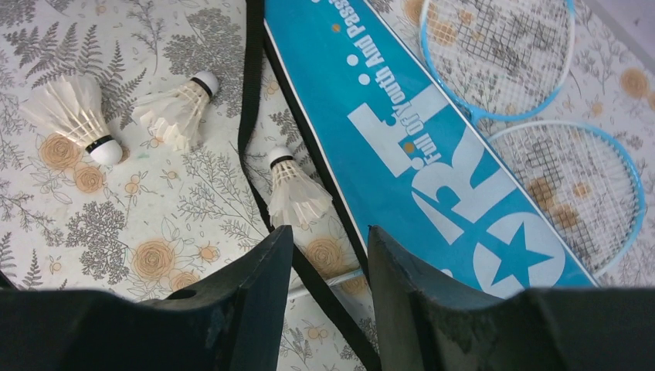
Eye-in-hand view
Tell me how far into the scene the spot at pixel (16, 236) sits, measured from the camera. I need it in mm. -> 325 millimeters
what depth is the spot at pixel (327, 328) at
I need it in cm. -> 34.7 centimeters
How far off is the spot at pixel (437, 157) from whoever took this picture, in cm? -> 35.4 centimeters
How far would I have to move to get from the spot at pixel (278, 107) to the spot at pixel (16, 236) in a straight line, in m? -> 0.289 meters
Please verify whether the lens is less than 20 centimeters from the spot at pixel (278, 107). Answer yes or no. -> no
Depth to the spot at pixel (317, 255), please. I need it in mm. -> 355 millimeters
